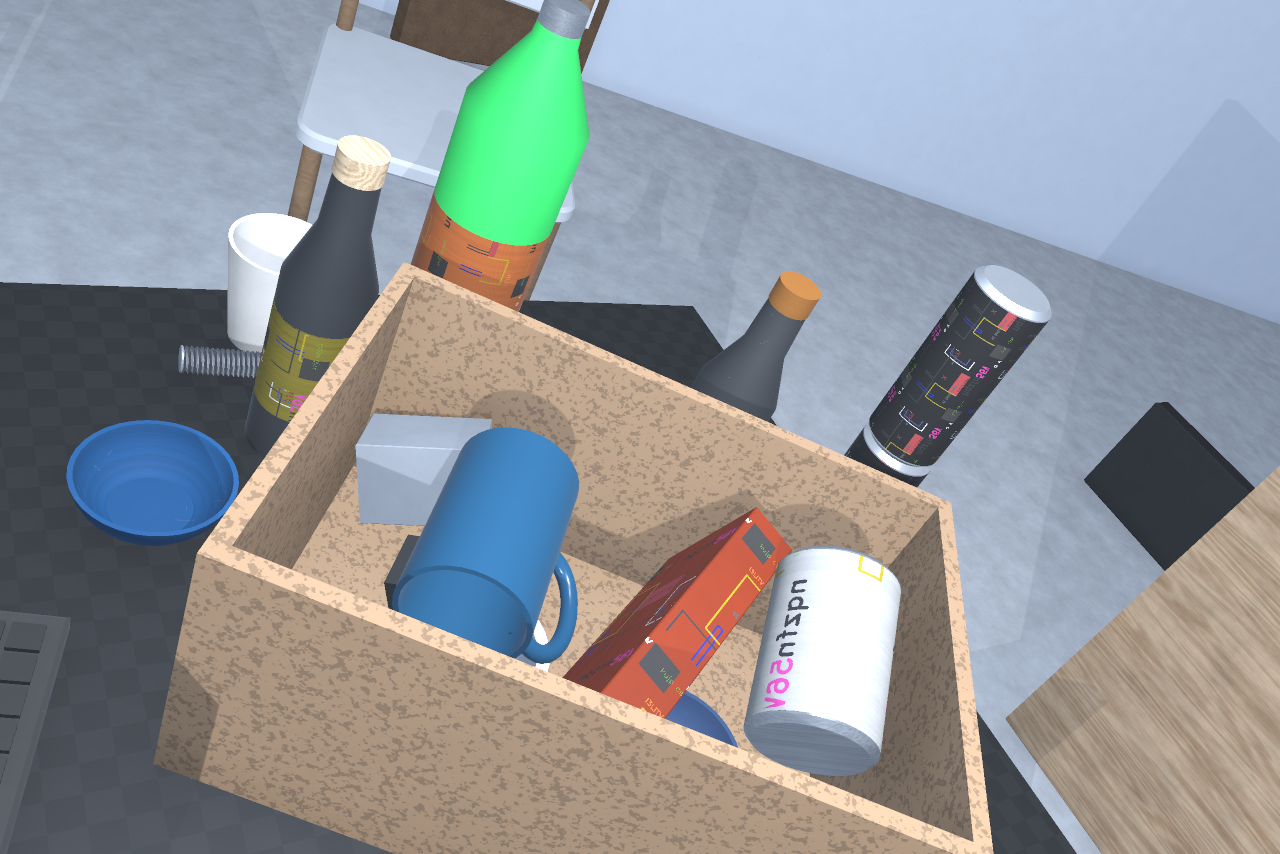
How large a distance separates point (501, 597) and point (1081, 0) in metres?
3.343

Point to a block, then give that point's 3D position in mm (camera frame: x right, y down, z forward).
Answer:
(408, 464), at (-142, 23, 652)

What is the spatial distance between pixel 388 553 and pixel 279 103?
2082 mm

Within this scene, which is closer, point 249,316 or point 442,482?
point 442,482

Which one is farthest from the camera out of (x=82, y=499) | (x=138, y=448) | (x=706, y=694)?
(x=706, y=694)

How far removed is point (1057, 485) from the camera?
8.559 ft

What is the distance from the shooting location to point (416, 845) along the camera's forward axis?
54.9cm

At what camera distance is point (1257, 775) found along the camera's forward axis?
1.559 m

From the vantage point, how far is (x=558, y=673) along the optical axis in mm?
680

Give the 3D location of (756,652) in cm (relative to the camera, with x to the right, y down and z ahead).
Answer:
(8.4, 16.2, 76.1)

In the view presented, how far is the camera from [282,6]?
2840 mm

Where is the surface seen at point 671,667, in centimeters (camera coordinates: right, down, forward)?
(1.7, 12.7, 56.1)

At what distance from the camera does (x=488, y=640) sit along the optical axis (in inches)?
21.52

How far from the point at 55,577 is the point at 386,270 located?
64.46 inches

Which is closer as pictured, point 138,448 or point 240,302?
point 138,448

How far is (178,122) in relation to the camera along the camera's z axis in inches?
89.03

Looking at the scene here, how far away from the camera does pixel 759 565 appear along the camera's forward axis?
2.077ft

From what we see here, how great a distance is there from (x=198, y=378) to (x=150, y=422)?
0.303ft
